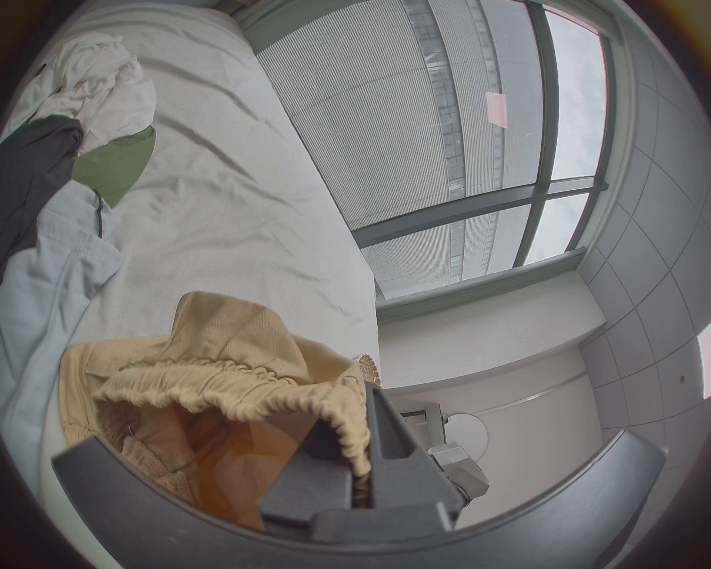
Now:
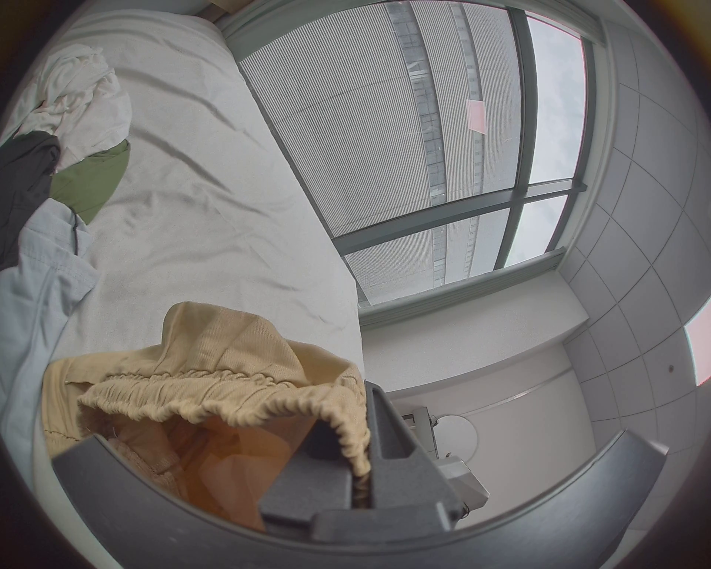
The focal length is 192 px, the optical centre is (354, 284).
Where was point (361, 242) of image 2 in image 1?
[379, 236]
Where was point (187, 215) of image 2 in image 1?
[213, 202]
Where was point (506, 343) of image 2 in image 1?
[522, 342]
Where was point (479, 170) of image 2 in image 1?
[499, 164]
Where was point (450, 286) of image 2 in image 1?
[467, 282]
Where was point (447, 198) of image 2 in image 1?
[466, 192]
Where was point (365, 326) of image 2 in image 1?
[382, 320]
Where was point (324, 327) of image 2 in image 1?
[344, 318]
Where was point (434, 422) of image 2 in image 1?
[446, 420]
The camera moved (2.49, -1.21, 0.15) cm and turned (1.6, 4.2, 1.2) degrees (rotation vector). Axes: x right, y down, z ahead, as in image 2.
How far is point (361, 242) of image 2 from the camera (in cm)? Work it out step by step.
Match in image 1: (379, 236)
Lens distortion: small
With the camera's turn undone = (379, 236) rotated by (-1.6, -4.2, -1.2) degrees = (364, 242)
Shift in x = 364 - 361 = 3 px, too small to triangulate
Estimated depth ~ 140.3 cm
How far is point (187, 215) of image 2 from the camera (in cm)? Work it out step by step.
Match in image 1: (213, 202)
Lens distortion: too large to triangulate
Estimated depth ~ 28.3 cm
